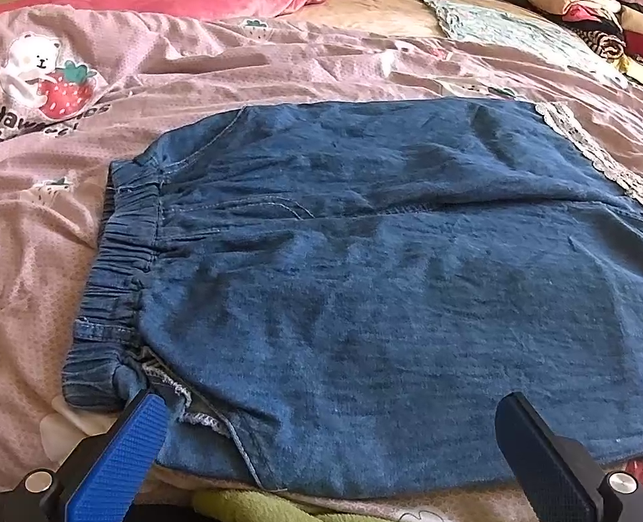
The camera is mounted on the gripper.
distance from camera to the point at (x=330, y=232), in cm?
About 24 cm.
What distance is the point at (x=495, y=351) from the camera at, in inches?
About 8 in.
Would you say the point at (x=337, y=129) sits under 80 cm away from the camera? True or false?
True.
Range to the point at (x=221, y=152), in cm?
About 30 cm.
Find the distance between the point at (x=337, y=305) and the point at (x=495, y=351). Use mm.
About 87 mm.
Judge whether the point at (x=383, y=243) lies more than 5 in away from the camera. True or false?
True.
